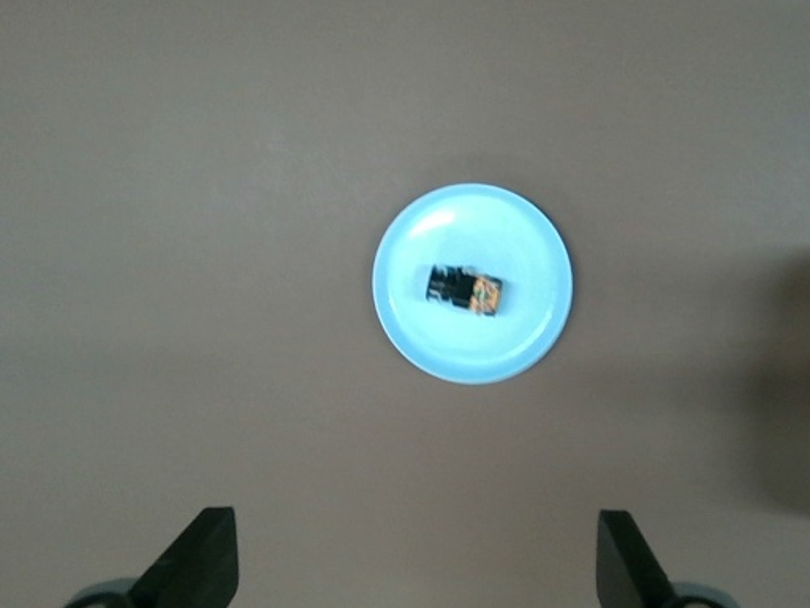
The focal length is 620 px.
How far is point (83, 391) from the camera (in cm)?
64.6
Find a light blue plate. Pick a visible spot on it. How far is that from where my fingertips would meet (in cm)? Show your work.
Where the fingertips would meet: at (417, 544), depth ~ 16.4 cm
Light blue plate: at (484, 227), depth ~ 57.5 cm
Ahead = object depth - fingertip depth = 57.5 - 16.4 = 41.1 cm
Right of the fingertips ~ 3.7 cm
Down from the fingertips ~ -14.2 cm
Straight-line distance = sqrt(ahead**2 + right**2 + down**2) = sqrt(41.1**2 + 3.7**2 + (-14.2)**2) = 43.6 cm
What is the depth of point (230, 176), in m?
0.599
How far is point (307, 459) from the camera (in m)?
0.630
